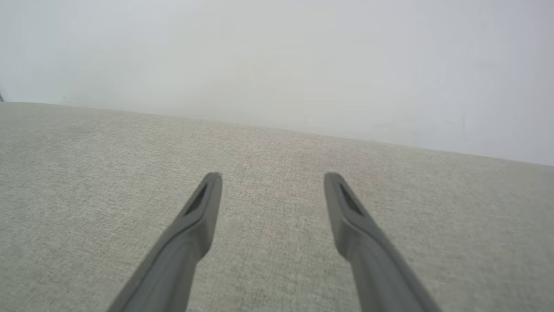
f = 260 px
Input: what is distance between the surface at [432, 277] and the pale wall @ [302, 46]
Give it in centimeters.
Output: Around 41.4 cm.
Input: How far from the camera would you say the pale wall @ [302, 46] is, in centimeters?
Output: Around 46.3 cm.
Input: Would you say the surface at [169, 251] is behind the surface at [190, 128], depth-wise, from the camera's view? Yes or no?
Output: No.
